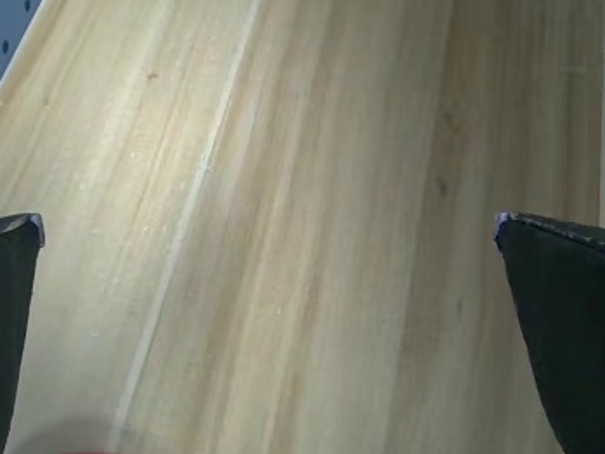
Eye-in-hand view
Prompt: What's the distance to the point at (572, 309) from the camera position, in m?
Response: ~0.092 meters.

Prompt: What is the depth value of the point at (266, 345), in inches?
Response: ~9.1 inches.

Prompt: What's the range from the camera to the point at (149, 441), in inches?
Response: ~8.7 inches.

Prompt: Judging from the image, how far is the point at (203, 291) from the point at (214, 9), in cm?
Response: ~12.5 centimeters.

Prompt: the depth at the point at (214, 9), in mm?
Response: ~285 millimeters.

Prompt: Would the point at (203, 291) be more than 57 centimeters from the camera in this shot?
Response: Nope.

